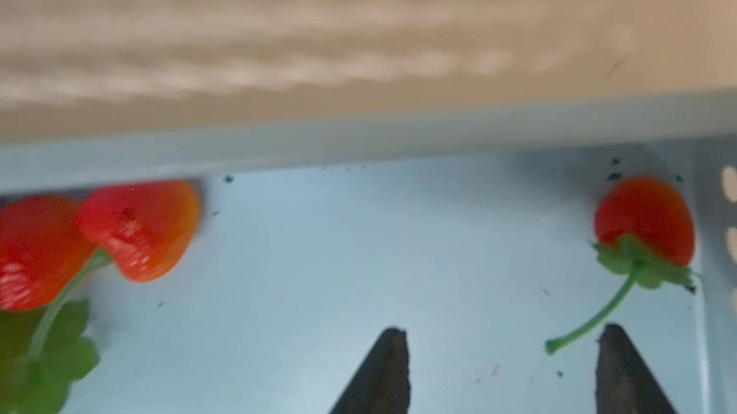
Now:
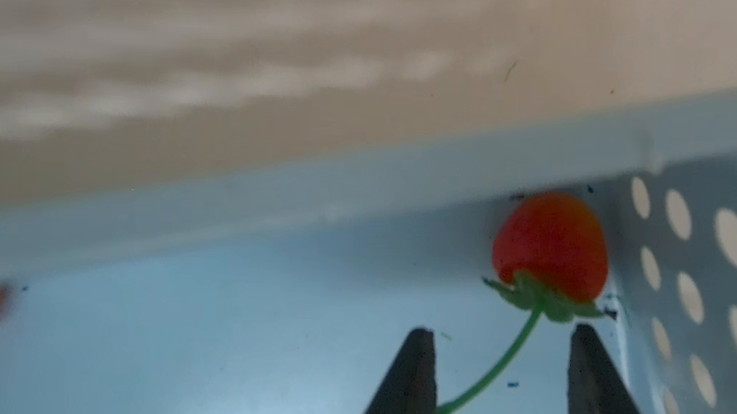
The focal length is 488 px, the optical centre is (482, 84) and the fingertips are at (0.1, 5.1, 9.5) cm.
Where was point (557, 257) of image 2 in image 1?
[653, 228]
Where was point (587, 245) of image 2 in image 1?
[679, 223]
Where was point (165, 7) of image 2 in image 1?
out of view
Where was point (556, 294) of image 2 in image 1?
[656, 256]
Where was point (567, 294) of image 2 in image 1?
[666, 257]
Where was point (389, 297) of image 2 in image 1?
[505, 247]
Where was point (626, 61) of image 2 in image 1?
[723, 65]
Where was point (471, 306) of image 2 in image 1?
[575, 263]
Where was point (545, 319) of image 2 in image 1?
[637, 284]
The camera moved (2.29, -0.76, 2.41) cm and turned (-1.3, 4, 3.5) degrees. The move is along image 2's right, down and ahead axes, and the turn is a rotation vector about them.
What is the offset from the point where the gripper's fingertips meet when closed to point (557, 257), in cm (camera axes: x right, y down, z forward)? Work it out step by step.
In image 1: (653, 228)
Lens distortion: small
With the camera's turn undone = (653, 228) rotated by (1.3, -4, -3.5) degrees = (623, 204)
Disparity in x = 623 - 557 = 66 px
Pixels from centre = 623 - 482 = 141 px
Depth = (focal length * move right - pixels from centre * move ahead) / disparity = (488 * 2.29 - 141 * 2.41) / 66 = (1117.52 - 339.81) / 66 = 777.71 / 66 = 11.8 cm
Right of the camera: about 1.8 cm
Down from the camera: about 3.9 cm
Offset = (right, down, depth) - fingertips = (1.8, 3.9, 11.8) - (0.1, 5.1, 9.5) = (1.7, -1.2, 2.3) cm
Between the fingers? no
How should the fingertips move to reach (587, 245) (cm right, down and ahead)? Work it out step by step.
In image 1: (679, 223)
Lens distortion: small
With the camera's turn undone = (679, 223) rotated by (1.3, -4, -3.5) degrees = (647, 197)
Disparity in x = 647 - 587 = 60 px
Pixels from centre = 647 - 482 = 165 px
Depth = (focal length * move right - pixels from centre * move ahead) / disparity = (488 * 2.29 - 165 * 2.41) / 60 = (1117.52 - 397.65) / 60 = 719.87 / 60 = 12.0 cm
Right of the camera: about 2.6 cm
Down from the camera: about 3.7 cm
Offset = (right, down, depth) - fingertips = (2.6, 3.7, 12.0) - (0.1, 5.1, 9.5) = (2.5, -1.4, 2.5) cm
Between the fingers? no
